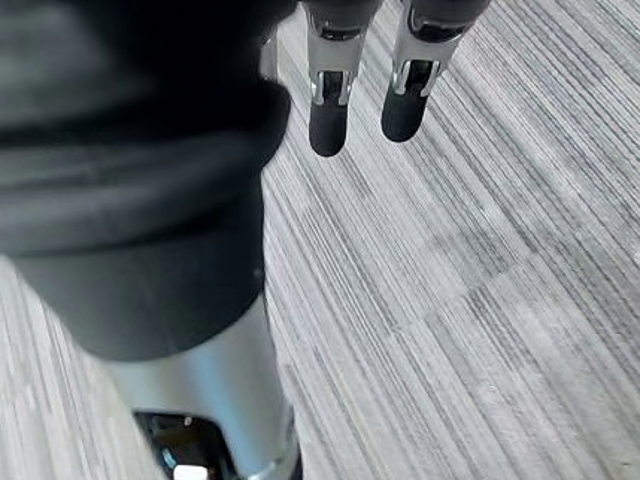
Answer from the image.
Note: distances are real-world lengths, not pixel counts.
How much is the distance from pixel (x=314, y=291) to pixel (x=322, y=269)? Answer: Roughly 4.1 centimetres in a straight line.
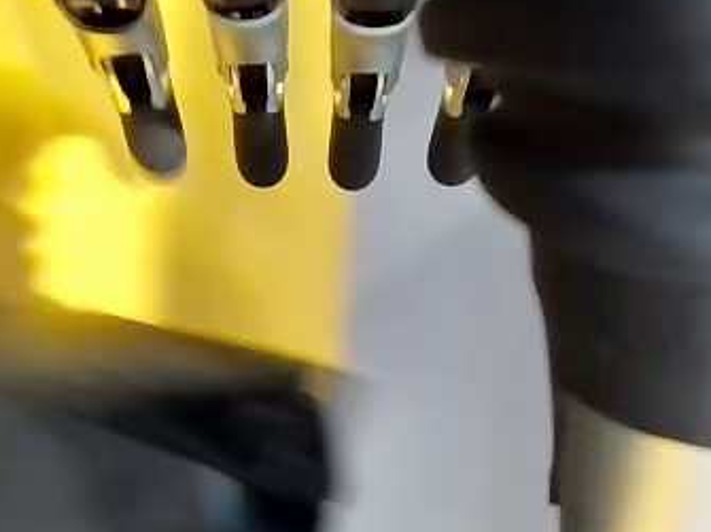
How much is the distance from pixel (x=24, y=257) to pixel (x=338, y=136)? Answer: Roughly 7.6 centimetres in a straight line.
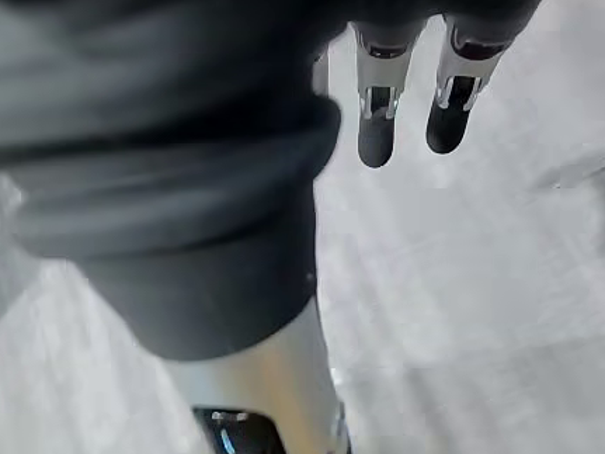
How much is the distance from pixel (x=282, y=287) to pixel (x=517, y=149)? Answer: Roughly 51.6 centimetres in a straight line.
